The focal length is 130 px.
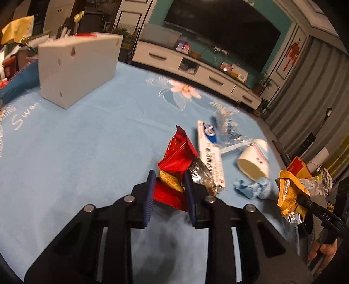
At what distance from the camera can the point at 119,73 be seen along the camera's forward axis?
13.22 inches

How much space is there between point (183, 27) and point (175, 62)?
58.7cm

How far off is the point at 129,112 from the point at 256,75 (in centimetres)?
239.9

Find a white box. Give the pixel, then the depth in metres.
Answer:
(76, 67), 0.162 metres

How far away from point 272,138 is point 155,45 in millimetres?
2241

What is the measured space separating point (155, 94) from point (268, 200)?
368 millimetres

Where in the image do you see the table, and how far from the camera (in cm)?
[87, 142], 16.6 cm

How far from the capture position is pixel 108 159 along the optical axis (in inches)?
6.39

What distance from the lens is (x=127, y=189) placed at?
0.146 meters

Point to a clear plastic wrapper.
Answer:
(228, 129)

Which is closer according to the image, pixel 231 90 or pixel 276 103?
pixel 231 90

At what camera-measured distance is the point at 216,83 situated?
1656mm

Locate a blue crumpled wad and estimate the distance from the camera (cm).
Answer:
(253, 189), 19.0 cm

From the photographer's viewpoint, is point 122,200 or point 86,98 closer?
point 122,200

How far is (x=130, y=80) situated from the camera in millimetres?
327

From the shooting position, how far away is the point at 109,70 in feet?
0.895

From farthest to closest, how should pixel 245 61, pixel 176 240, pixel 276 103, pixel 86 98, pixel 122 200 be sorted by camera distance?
pixel 276 103 > pixel 245 61 > pixel 86 98 > pixel 176 240 > pixel 122 200

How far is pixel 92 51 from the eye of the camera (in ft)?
0.576

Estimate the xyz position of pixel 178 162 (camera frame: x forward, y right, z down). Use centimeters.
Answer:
(12.2, 0.9, 2.1)

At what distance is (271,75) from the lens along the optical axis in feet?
5.438

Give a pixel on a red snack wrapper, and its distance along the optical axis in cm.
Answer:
(176, 153), 12.6 cm

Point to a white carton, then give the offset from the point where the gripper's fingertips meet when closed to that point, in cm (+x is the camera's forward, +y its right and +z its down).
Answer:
(210, 157), offset (7.0, 6.5, -0.8)

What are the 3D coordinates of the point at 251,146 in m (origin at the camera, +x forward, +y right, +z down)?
(0.250, 0.176, 0.014)
